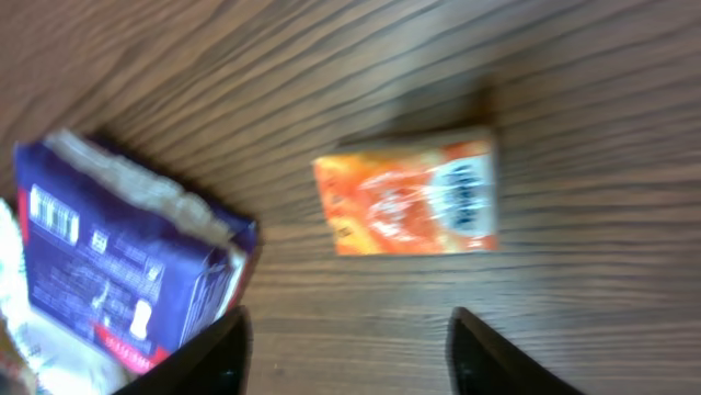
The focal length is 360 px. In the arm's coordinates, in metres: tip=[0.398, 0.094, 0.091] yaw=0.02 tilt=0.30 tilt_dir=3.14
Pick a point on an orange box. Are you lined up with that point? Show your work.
Orange box: pixel (408, 192)
Spot straight below the gripper: (395, 213)
Offset right in the picture: about 0.005 m
Offset up in the picture: about 0.011 m
Picture right, in the arm's axes = (cos(yaw), sin(yaw)) = (cos(0.02), sin(0.02)) = (1.000, 0.020)
Picture up, in the arm's axes = (-sin(yaw), cos(yaw)) = (-0.020, 1.000)
Move = offset right * picture right + offset up * picture up = 0.005 * (1.000, 0.020) + 0.011 * (-0.020, 1.000) = (0.005, 0.011) m
Goal = tip + move = (0.398, 0.094) + (0.005, 0.011) = (0.403, 0.105) m
Length of the move = sqrt(0.005^2 + 0.011^2) = 0.012 m
Lined up (within 0.02 m)? 0.012 < 0.02, so yes
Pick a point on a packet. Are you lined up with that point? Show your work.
Packet: pixel (137, 257)
Spot straight below the gripper: (395, 213)
Offset right in the picture: about -0.127 m
Offset up in the picture: about -0.033 m
Picture right, in the arm's axes = (cos(yaw), sin(yaw)) = (cos(0.02), sin(0.02)) = (1.000, 0.020)
Picture up, in the arm's axes = (-sin(yaw), cos(yaw)) = (-0.020, 1.000)
Move = offset right * picture right + offset up * picture up = -0.127 * (1.000, 0.020) + (-0.033) * (-0.020, 1.000) = (-0.126, -0.036) m
Goal = tip + move = (0.398, 0.094) + (-0.126, -0.036) = (0.272, 0.058) m
Length of the move = sqrt((-0.126)^2 + (-0.036)^2) = 0.131 m
Lined up (within 0.02 m)? 0.131 >= 0.02, so no
